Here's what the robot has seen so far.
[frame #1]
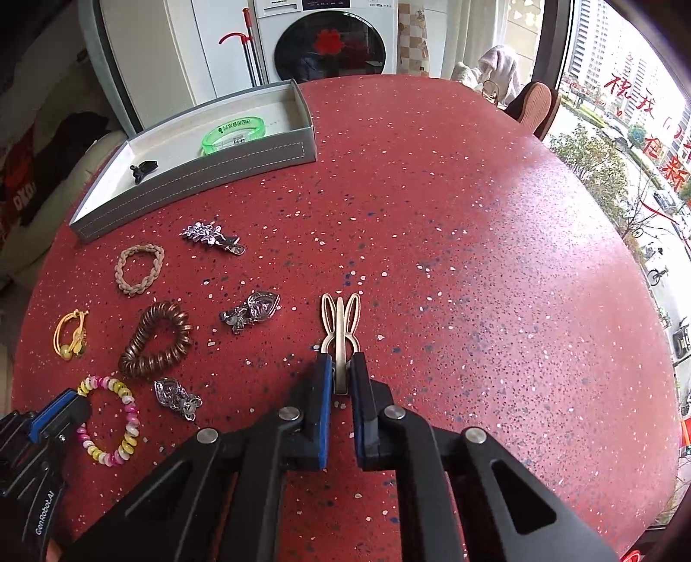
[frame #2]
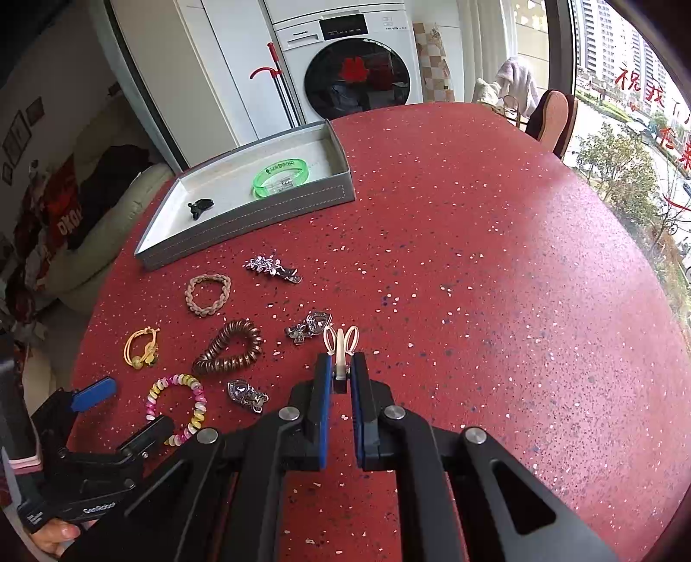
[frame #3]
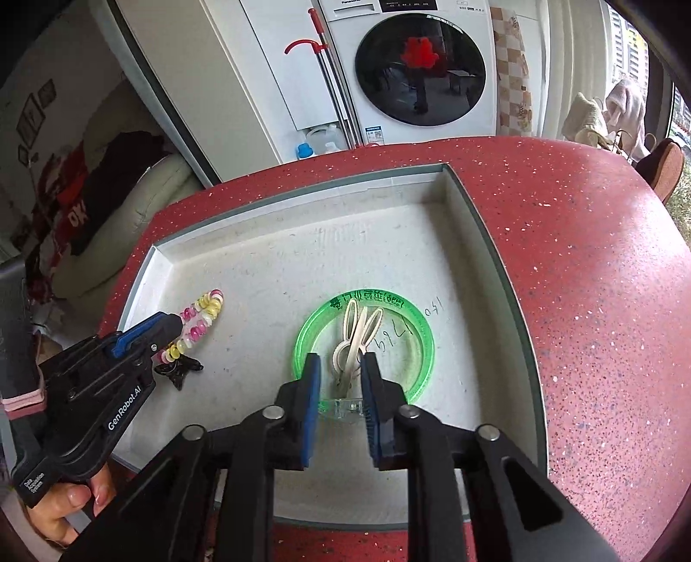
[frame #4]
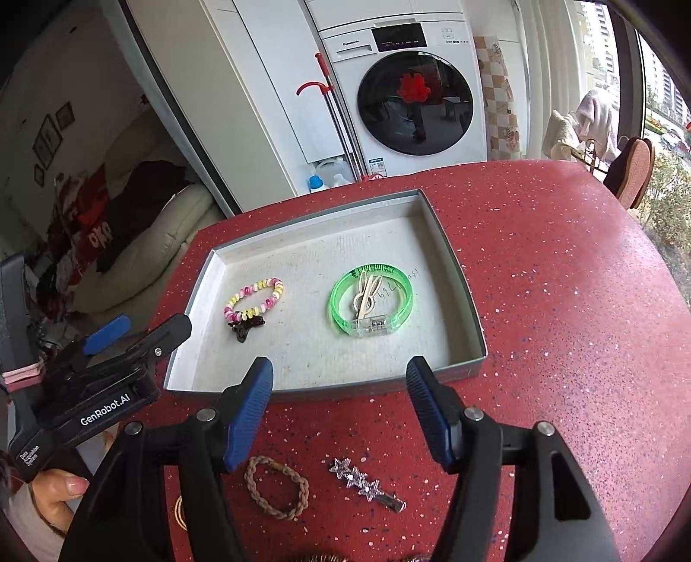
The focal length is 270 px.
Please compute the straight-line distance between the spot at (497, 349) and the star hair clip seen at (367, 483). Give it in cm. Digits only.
14.1
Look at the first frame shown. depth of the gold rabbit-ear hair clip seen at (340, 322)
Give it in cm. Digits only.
14.1
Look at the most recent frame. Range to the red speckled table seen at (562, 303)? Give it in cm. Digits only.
17.9
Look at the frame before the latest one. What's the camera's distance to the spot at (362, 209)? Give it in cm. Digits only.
20.3
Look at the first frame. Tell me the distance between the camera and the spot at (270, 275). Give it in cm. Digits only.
16.0
